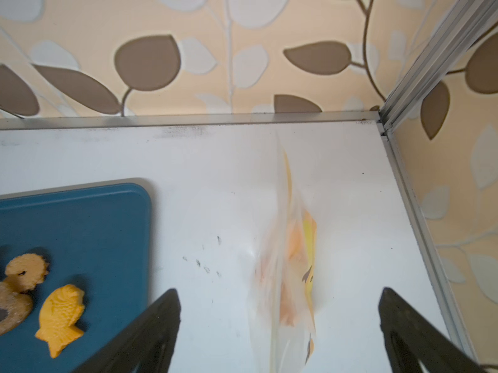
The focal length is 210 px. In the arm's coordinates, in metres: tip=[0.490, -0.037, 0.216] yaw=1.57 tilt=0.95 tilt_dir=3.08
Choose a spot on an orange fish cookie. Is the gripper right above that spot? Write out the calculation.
Orange fish cookie: at (62, 308)
Going straight down, the gripper lands at: (262, 301)
Offset right in the picture ~ -0.223 m
Offset up in the picture ~ -0.009 m
Picture right, in the arm's axes = (cos(yaw), sin(yaw)) = (cos(1.57), sin(1.57)) = (0.001, 1.000)
Picture up, in the arm's axes = (-sin(yaw), cos(yaw)) = (-1.000, 0.001)
Move = offset right * picture right + offset up * picture up = -0.223 * (0.001, 1.000) + (-0.009) * (-1.000, 0.001) = (0.009, -0.223) m
New position = tip + move = (0.490, -0.037) + (0.009, -0.223) = (0.499, -0.260) m
Distance to move = sqrt(0.009**2 + (-0.223)**2) = 0.223 m
Lined up (within 0.02 m)? 0.223 >= 0.02, so no
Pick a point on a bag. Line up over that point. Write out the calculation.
Bag: at (282, 316)
Going straight down, the gripper lands at: (262, 301)
Offset right in the picture ~ 0.026 m
Offset up in the picture ~ -0.016 m
Picture right, in the arm's axes = (cos(yaw), sin(yaw)) = (cos(1.57), sin(1.57)) = (0.001, 1.000)
Picture up, in the arm's axes = (-sin(yaw), cos(yaw)) = (-1.000, 0.001)
Move = offset right * picture right + offset up * picture up = 0.026 * (0.001, 1.000) + (-0.016) * (-1.000, 0.001) = (0.016, 0.026) m
New position = tip + move = (0.490, -0.037) + (0.016, 0.026) = (0.506, -0.011) m
Distance to move = sqrt(0.016**2 + 0.026**2) = 0.031 m
Lined up before moving (within 0.02 m)? 0.031 >= 0.02, so no
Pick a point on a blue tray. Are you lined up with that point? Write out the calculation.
Blue tray: at (87, 228)
Going straight down, the gripper lands at: (262, 301)
Offset right in the picture ~ -0.241 m
Offset up in the picture ~ 0.079 m
Picture right, in the arm's axes = (cos(yaw), sin(yaw)) = (cos(1.57), sin(1.57)) = (0.001, 1.000)
Picture up, in the arm's axes = (-sin(yaw), cos(yaw)) = (-1.000, 0.001)
Move = offset right * picture right + offset up * picture up = -0.241 * (0.001, 1.000) + 0.079 * (-1.000, 0.001) = (-0.079, -0.241) m
New position = tip + move = (0.490, -0.037) + (-0.079, -0.241) = (0.411, -0.278) m
Distance to move = sqrt((-0.079)**2 + (-0.241)**2) = 0.254 m
Lined up (within 0.02 m)? 0.254 >= 0.02, so no
